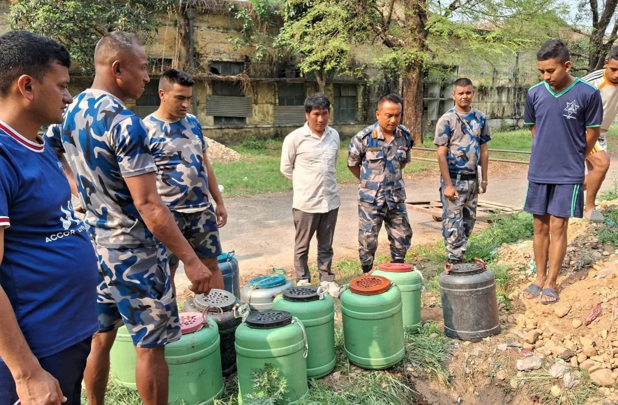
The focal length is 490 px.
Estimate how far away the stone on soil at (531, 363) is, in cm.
351.6
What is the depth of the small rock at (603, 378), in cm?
331.4
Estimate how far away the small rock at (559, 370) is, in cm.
342.6
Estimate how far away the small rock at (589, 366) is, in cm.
342.2
